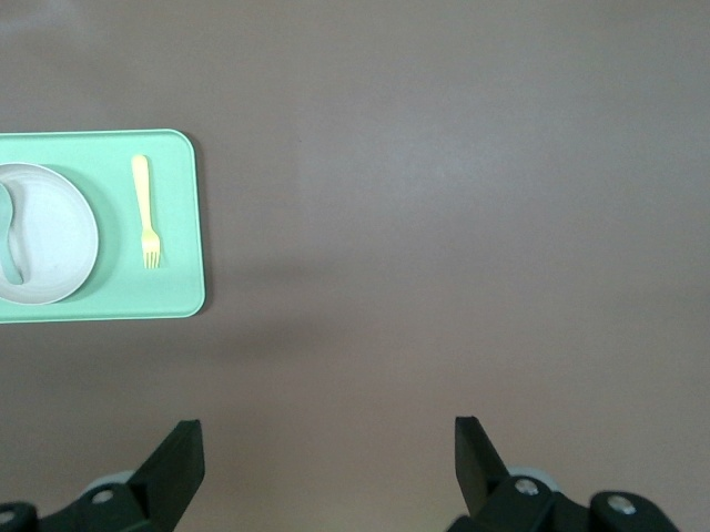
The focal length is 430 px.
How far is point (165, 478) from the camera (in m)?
0.120
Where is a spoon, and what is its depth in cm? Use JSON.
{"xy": [13, 276], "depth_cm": 60.9}
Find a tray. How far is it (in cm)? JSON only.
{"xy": [122, 290], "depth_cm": 62.3}
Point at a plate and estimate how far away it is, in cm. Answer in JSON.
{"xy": [52, 232], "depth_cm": 60.6}
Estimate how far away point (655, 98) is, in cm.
59.3
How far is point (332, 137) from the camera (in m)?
0.598
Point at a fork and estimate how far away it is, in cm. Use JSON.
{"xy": [141, 177], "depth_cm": 59.8}
